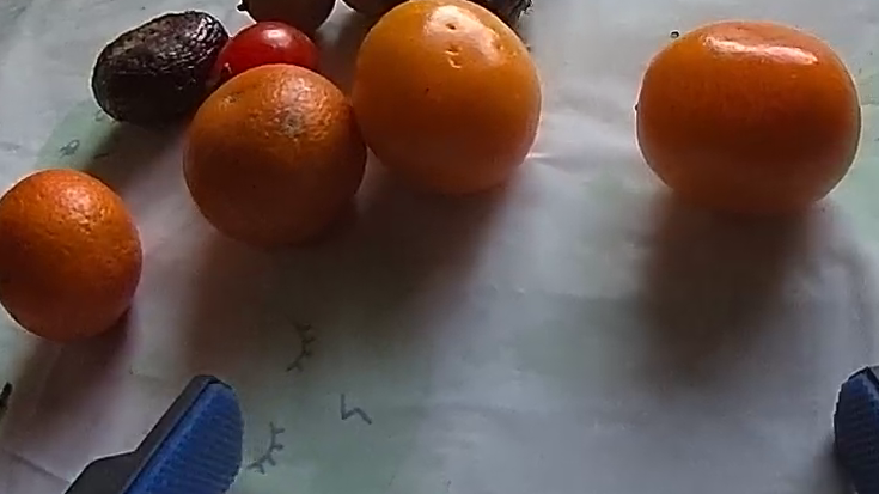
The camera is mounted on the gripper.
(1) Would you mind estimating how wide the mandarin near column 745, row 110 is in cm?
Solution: 4.1
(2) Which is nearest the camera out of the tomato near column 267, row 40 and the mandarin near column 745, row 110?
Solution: mandarin
